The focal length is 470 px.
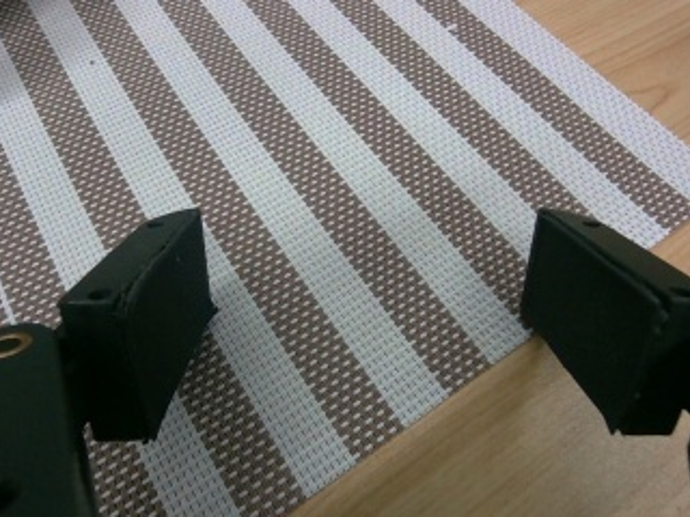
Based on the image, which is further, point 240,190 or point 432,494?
point 240,190

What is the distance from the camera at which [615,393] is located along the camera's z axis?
0.235ft

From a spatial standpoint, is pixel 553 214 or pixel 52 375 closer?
pixel 52 375

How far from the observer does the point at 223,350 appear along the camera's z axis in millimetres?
99

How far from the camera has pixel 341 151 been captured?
0.122 meters

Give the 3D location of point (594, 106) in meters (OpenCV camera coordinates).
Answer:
(0.070, -0.043, 0.131)

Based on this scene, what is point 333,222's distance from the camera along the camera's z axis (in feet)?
0.370

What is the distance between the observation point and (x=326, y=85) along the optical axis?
132 mm

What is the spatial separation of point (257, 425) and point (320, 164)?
64mm

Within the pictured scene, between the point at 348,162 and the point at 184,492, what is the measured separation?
3.25 inches

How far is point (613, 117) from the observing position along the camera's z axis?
129 mm

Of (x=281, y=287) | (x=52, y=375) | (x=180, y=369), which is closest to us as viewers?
(x=52, y=375)

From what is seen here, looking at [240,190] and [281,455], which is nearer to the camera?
[281,455]

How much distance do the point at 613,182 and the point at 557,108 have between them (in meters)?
0.026

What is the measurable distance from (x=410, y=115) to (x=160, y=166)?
67 millimetres

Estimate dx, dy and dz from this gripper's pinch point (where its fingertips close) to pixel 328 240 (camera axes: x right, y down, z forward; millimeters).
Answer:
(-8, 0, 3)

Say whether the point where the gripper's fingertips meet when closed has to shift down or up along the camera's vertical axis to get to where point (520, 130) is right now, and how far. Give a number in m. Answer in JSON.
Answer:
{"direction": "up", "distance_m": 0.030}

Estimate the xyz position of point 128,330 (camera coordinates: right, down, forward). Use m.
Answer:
(-0.029, 0.010, 0.063)

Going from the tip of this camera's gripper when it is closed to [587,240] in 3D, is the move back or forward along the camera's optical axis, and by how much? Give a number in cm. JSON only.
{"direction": "back", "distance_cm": 3.0}

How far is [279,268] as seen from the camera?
0.108 metres

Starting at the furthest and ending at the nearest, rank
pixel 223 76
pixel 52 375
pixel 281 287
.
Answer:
1. pixel 223 76
2. pixel 281 287
3. pixel 52 375

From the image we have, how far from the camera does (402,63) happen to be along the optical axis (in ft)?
0.446

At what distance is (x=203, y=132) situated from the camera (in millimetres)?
124

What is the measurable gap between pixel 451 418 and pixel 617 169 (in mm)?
79

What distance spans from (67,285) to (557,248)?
0.103m

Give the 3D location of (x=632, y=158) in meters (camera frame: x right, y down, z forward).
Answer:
(0.076, -0.026, 0.123)

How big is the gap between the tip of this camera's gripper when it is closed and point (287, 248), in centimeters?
1.7
